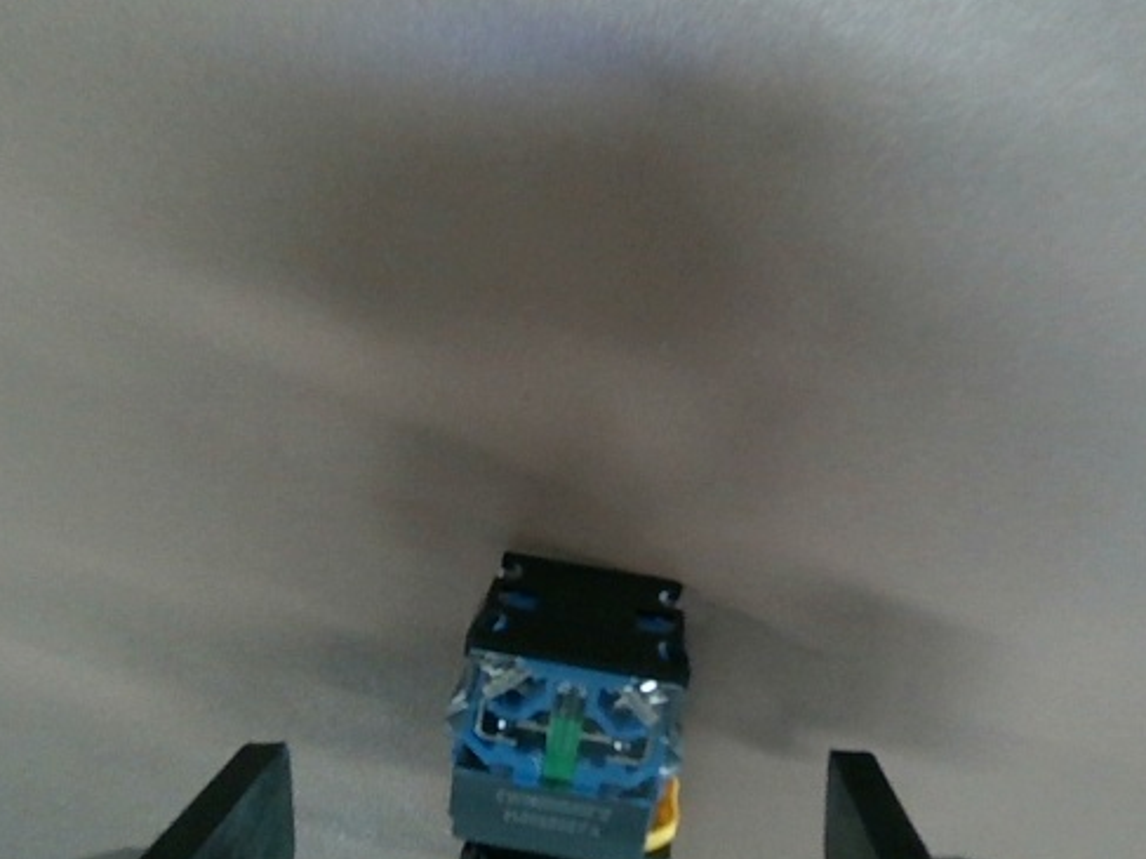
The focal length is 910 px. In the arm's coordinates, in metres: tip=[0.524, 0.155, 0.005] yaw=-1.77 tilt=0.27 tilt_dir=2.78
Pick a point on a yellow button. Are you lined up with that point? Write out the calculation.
Yellow button: pixel (556, 777)
Going straight down, the gripper lands at: (567, 770)
Error right in the image ≈ 0.000 m
Error up in the image ≈ 0.013 m
Image right, in the arm's axes = (cos(yaw), sin(yaw)) = (cos(-1.77), sin(-1.77)) = (-0.198, -0.980)
Image up, in the arm's axes = (-sin(yaw), cos(yaw)) = (0.980, -0.198)
Move = error right · image right + error up · image up = 0.000 · (-0.198, -0.980) + 0.013 · (0.980, -0.198) = (0.013, -0.003) m
Goal = tip + move = (0.524, 0.155) + (0.013, -0.003) = (0.537, 0.152) m
Length of the move = √(0.013² + (-0.003)²) = 0.013 m
Lined up (within 0.02 m)? 0.013 < 0.02, so yes
